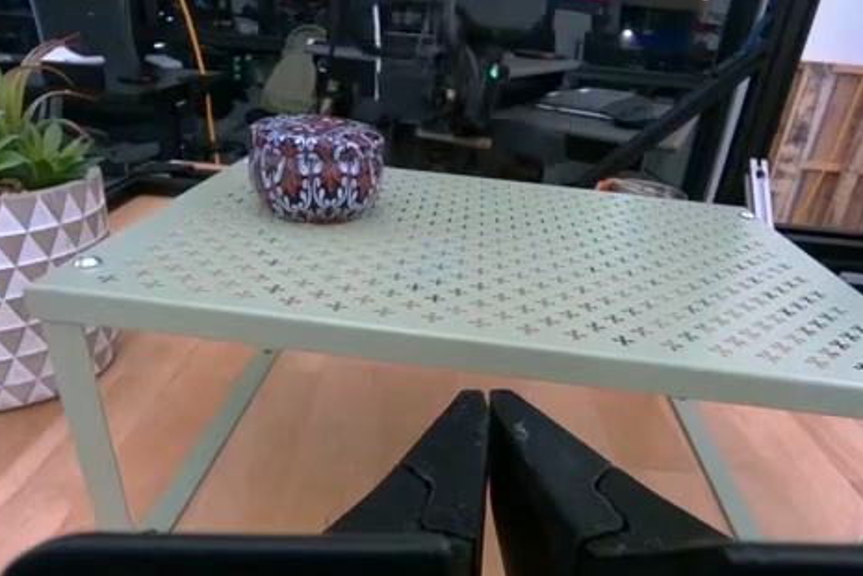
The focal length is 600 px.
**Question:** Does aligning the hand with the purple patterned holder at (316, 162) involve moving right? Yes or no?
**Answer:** No

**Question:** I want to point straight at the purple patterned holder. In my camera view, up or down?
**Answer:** Up

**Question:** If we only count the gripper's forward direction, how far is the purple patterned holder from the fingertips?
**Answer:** About 156 mm

